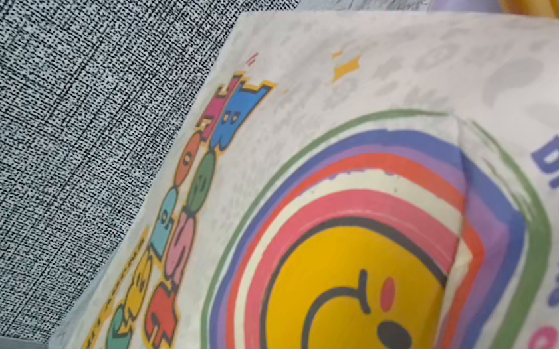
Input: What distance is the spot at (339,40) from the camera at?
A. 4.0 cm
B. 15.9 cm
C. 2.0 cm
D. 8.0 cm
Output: B. 15.9 cm
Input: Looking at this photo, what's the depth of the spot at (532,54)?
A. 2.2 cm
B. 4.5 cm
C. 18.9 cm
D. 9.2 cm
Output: D. 9.2 cm
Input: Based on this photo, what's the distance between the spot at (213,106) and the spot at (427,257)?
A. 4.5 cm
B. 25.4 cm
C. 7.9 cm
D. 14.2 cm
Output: D. 14.2 cm
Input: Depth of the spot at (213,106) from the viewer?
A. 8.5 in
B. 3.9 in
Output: A. 8.5 in
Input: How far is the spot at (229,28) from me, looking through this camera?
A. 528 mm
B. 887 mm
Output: A. 528 mm
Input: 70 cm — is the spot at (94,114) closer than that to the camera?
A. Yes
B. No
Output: A. Yes
